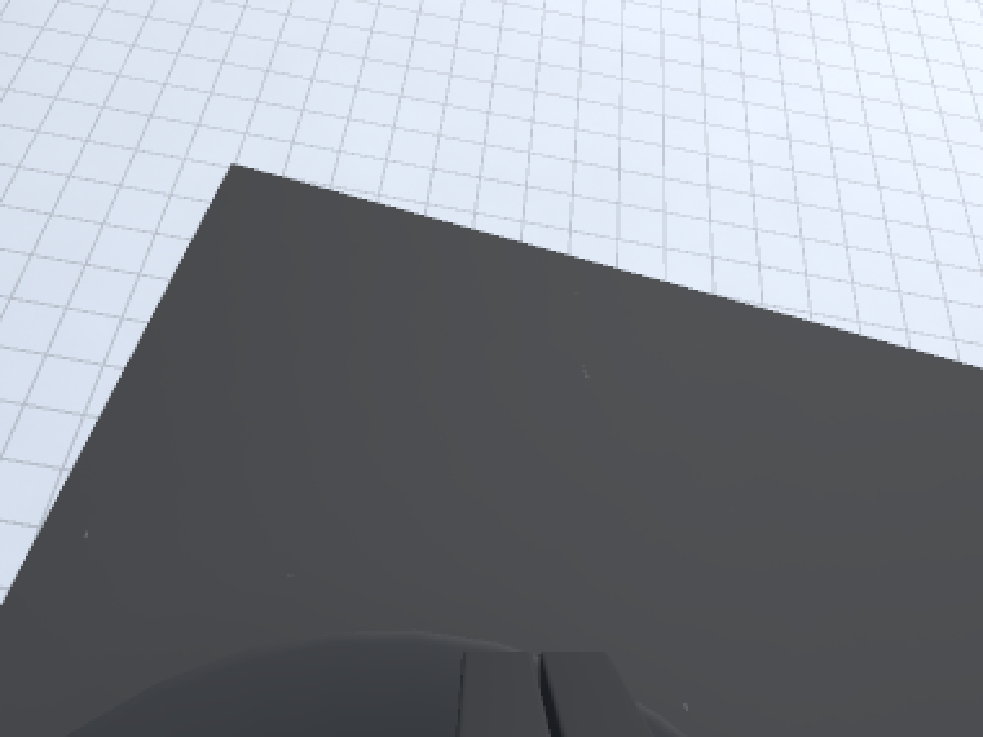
### Would the gripper still be short of the spot at x=195, y=332 after advancing 38 centimetres in the direction it points? (yes/no)
No

### How much approach distance remains between the fingertips and the spot at x=955, y=231?
26.6 centimetres

### Measure how far the spot at x=120, y=611 is from the gripper's fingertips.
16.8 centimetres

### Sideways move to line up with the spot at x=195, y=332, please.
9.2 centimetres to the left

### how much do we shift the wrist sideways to center the fingers on the spot at x=955, y=231
19.5 centimetres to the right

